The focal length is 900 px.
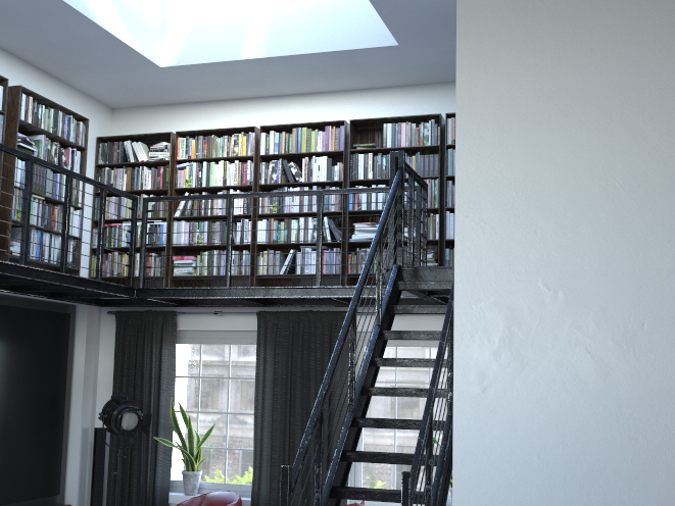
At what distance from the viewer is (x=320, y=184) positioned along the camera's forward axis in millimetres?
8497

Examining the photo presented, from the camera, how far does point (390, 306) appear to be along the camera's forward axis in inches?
231

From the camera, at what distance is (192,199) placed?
807cm

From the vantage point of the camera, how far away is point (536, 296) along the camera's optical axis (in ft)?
11.2

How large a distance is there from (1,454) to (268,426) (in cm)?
237

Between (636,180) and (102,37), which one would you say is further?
(102,37)

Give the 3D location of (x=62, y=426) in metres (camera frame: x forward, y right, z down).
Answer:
(8.77, -2.68, 1.70)

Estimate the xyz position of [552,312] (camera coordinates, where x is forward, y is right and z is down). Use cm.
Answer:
(339, 81, 22)

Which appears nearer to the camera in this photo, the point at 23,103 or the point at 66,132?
the point at 23,103

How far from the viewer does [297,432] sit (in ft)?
27.3

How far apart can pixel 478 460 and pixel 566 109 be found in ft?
4.52

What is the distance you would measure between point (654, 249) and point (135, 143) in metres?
6.70

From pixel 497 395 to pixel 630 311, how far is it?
0.57m

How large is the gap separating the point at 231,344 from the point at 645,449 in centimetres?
608

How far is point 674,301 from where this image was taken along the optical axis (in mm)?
3268

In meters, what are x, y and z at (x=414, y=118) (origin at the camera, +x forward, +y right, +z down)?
(8.31, 0.70, -1.23)

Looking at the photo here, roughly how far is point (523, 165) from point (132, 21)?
5201 mm

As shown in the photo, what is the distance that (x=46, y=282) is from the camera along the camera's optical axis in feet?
22.4

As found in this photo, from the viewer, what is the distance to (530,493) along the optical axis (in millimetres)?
3324

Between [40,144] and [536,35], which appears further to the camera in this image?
[40,144]

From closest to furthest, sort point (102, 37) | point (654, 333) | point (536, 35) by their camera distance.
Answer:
1. point (654, 333)
2. point (536, 35)
3. point (102, 37)

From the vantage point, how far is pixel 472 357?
11.3 ft

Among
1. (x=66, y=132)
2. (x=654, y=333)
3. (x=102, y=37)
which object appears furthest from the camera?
(x=66, y=132)
